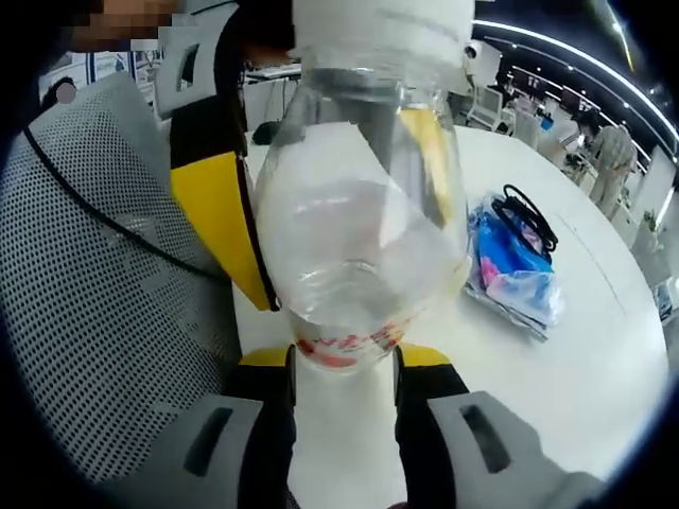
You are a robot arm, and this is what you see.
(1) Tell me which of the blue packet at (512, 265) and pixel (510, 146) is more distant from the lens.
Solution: Pixel (510, 146).
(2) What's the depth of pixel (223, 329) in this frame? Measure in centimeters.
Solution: Roughly 15.8 cm.
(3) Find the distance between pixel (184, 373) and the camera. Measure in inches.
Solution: Roughly 4.0 in.
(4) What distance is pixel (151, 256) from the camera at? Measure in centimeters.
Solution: Roughly 11.7 cm.
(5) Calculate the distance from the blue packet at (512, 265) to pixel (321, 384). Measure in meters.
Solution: Roughly 0.197 m.
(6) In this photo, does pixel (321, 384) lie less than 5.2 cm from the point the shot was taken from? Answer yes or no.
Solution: No.
